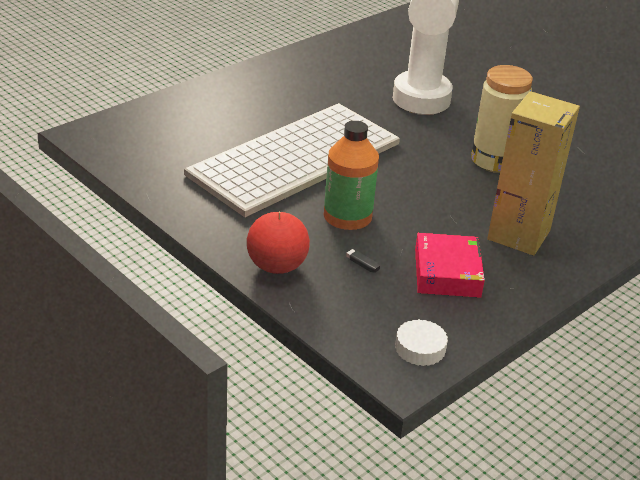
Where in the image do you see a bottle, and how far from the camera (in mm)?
[351, 179], 1348 mm

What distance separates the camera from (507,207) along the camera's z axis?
135.5cm

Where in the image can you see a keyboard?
(280, 160)

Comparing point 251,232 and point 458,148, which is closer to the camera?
point 251,232

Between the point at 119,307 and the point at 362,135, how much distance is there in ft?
1.723

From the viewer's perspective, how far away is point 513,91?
4.752ft

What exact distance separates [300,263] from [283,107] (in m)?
0.423

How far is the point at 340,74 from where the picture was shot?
5.721 ft

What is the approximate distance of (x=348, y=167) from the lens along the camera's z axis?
133.9 centimetres

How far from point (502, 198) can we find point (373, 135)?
0.914 feet

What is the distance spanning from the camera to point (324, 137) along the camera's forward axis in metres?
1.550

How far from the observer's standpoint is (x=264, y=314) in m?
1.255

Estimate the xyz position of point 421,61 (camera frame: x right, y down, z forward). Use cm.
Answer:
(15.5, -27.3, 161.7)

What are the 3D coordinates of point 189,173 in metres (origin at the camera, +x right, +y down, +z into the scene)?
(-0.180, -0.092, 1.460)

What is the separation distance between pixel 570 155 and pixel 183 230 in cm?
60.2

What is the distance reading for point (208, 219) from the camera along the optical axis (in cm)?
139.5

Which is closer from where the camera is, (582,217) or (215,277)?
(215,277)

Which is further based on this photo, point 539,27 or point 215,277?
point 539,27

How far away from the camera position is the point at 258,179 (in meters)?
1.448
